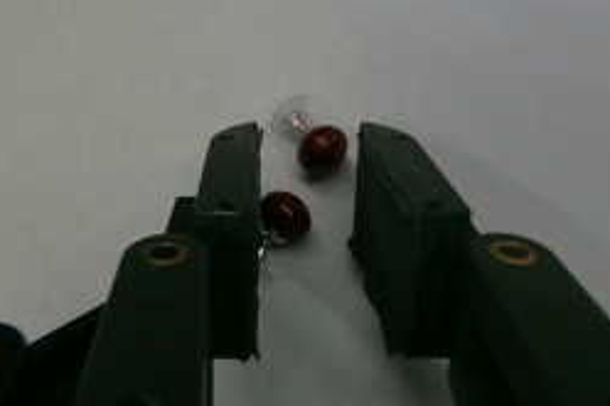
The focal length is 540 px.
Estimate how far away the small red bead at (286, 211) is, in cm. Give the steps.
True span: about 1.0 cm
Edges: (286, 193), (286, 242)
Apparent span = 242 - 193 = 49 px
Distance from the camera = focal length * true span / apparent span = 540 * 1.0 / 49 = 11.0 cm
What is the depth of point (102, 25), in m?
0.146
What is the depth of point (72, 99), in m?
0.136
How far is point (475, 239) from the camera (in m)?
0.069
